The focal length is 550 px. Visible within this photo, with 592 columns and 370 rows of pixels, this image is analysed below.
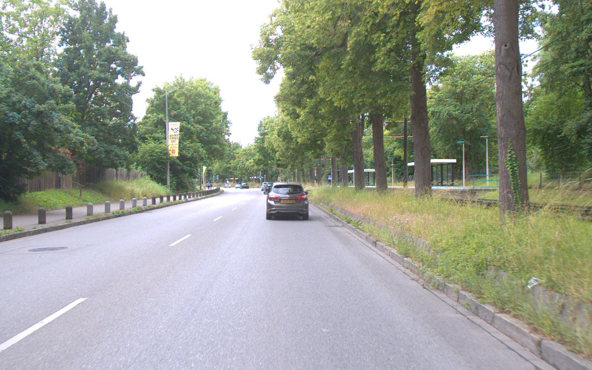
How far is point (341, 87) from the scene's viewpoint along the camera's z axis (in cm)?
1871

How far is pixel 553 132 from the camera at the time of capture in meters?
37.9

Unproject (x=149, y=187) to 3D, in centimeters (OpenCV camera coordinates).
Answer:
(-1318, 23, 4947)

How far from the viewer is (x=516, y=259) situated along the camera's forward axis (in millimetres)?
6920

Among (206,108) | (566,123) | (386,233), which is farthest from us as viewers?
(206,108)

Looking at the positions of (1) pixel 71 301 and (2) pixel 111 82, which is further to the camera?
(2) pixel 111 82

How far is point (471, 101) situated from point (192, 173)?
3248cm

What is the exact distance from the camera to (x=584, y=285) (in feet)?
18.2

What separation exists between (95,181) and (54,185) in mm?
8234

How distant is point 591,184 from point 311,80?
21.2m

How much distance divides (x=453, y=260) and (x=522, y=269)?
1431 mm

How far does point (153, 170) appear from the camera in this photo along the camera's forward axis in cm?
5960

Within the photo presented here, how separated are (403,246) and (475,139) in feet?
174

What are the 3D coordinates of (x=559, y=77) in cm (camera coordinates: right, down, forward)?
(1702, -664, 3581)

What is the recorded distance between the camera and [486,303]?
6437 mm

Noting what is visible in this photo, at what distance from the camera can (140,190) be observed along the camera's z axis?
4600 cm

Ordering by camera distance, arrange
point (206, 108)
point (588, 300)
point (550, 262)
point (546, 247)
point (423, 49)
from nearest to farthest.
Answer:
point (588, 300)
point (550, 262)
point (546, 247)
point (423, 49)
point (206, 108)

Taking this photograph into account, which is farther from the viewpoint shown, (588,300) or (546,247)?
(546,247)

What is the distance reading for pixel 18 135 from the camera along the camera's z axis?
23.3 metres

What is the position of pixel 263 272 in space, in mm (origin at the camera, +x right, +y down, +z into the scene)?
(-553, 1417, 9369)

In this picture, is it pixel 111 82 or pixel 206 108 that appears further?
pixel 206 108

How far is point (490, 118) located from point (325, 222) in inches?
1709

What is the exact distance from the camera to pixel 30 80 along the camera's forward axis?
25.4 meters
